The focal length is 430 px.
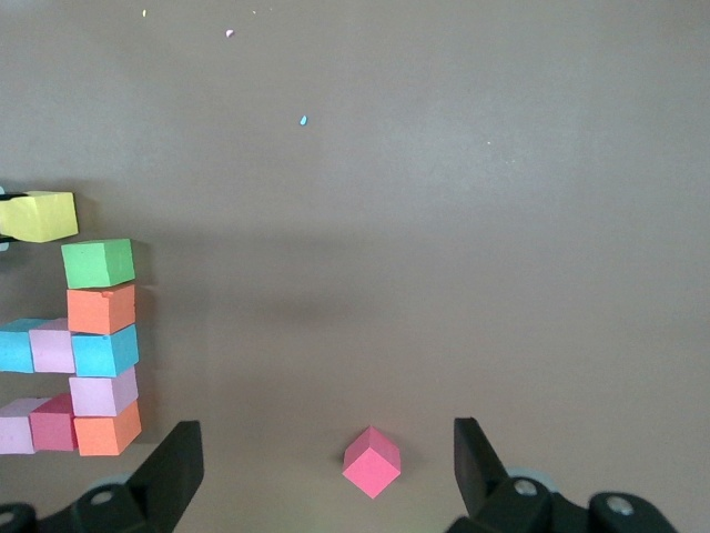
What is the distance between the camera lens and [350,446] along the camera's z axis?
2.139ft

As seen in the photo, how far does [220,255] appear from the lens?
0.62 m

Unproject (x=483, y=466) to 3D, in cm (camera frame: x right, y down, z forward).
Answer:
(3.6, 5.7, 12.3)

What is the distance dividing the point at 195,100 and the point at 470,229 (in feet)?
1.36

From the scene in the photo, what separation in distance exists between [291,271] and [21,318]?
432 millimetres

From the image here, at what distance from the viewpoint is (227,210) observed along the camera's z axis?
60.6 centimetres

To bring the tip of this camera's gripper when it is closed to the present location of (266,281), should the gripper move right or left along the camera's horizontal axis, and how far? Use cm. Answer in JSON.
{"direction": "left", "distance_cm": 12.1}

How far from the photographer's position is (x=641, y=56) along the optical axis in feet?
1.76

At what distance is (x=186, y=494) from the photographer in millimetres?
146

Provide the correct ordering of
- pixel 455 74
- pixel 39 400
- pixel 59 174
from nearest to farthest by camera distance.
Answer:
pixel 455 74 → pixel 59 174 → pixel 39 400

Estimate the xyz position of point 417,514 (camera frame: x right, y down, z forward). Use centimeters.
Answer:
(9.6, 39.2, 67.8)

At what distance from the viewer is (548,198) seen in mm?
576

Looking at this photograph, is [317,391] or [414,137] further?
[317,391]

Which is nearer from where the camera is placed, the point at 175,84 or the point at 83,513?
the point at 83,513

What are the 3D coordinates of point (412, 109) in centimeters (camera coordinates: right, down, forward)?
(7.2, -21.0, 56.6)

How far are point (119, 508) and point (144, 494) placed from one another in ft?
0.05

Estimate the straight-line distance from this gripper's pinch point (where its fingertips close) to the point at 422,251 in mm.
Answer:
456

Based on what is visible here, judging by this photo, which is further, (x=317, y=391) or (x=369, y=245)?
(x=317, y=391)

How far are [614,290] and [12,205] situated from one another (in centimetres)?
82.1

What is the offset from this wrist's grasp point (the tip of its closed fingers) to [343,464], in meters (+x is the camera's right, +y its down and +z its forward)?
(-0.011, 0.248, 0.506)

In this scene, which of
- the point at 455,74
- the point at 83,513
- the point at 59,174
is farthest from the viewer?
the point at 59,174

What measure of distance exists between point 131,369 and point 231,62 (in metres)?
0.47

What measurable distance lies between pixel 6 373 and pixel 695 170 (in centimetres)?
105.2

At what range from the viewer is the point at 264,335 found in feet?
2.09

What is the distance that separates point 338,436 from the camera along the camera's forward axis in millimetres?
661

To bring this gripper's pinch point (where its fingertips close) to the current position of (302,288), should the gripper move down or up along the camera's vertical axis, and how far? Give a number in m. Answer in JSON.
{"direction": "up", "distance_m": 0.031}

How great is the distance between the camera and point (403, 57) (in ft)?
1.82
